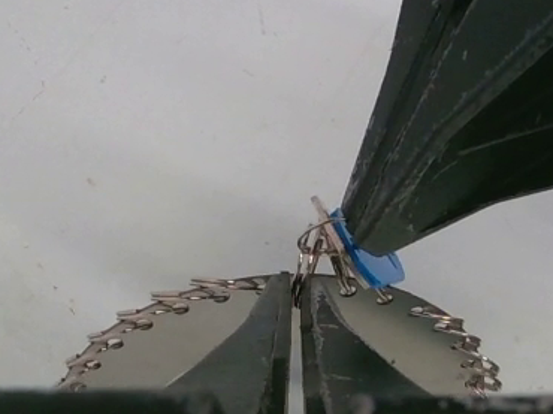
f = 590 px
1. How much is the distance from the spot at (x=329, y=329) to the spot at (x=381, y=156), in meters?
It comes to 0.034 meters.
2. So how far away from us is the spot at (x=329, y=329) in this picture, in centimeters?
10.7 centimeters from the camera.
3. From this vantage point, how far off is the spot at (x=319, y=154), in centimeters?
34.0 centimeters or so.
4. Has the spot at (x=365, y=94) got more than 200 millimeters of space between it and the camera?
yes
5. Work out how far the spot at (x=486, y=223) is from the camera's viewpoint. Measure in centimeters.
It's 31.4 centimeters away.
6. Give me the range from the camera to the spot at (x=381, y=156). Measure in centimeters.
11.2 centimeters, roughly.
